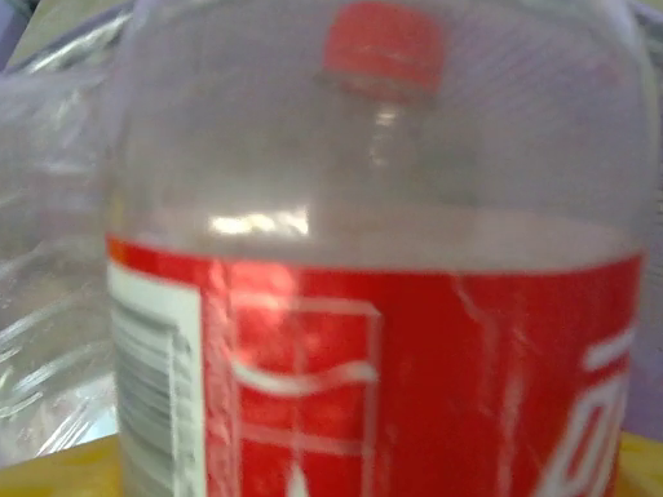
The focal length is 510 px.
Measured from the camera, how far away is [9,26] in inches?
30.62

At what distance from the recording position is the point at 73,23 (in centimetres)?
68.9

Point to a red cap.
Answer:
(381, 48)

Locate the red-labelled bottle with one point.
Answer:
[379, 329]

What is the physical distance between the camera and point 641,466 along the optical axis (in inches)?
2.77

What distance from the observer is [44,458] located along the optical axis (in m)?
0.08

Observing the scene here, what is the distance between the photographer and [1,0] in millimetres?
763

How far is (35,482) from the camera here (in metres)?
0.07

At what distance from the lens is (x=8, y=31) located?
777 millimetres
